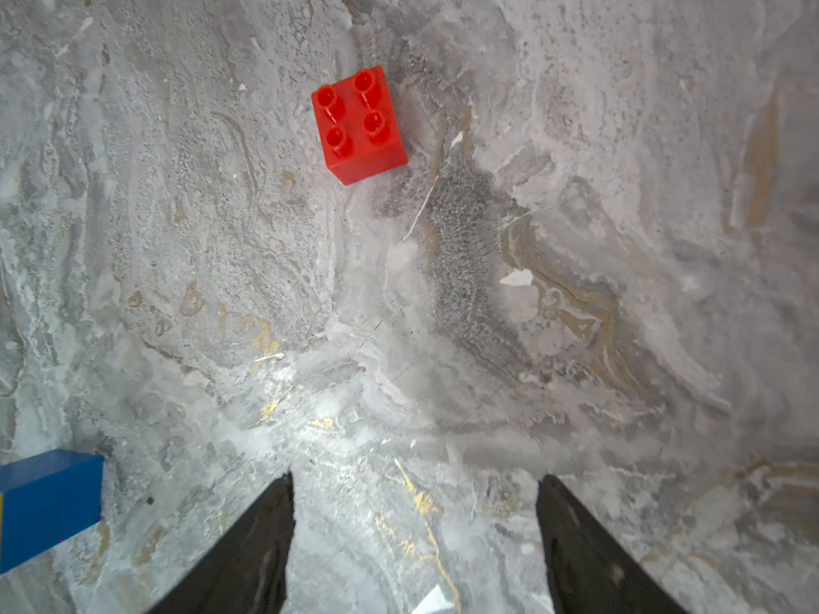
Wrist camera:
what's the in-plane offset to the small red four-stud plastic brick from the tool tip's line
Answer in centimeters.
2.5 cm left and 8.6 cm up.
